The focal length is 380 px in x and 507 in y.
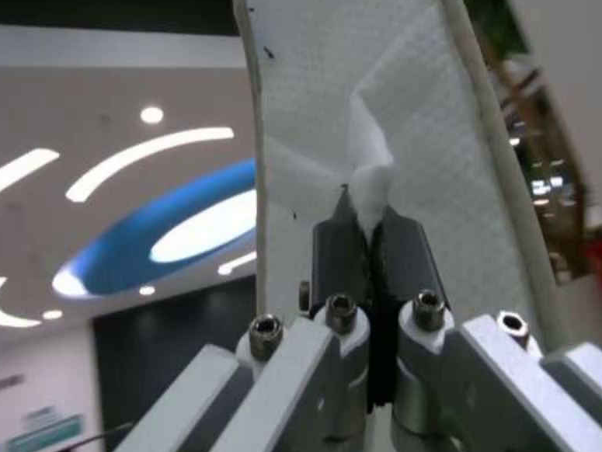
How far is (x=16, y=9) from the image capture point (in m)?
2.819

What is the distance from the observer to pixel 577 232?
1.652 m

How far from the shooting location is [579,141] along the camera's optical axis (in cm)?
133.4

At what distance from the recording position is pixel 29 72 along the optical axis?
2875 millimetres

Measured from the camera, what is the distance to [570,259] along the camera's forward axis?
1.688m

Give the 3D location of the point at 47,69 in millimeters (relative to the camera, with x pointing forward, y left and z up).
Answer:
(2902, 1895, 885)

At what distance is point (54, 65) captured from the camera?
2.895m

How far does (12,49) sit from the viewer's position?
110.09 inches

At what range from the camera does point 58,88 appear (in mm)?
3037

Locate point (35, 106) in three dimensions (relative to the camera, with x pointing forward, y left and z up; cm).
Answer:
(307.1, 209.5, 71.1)

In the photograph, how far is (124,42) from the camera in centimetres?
315.2
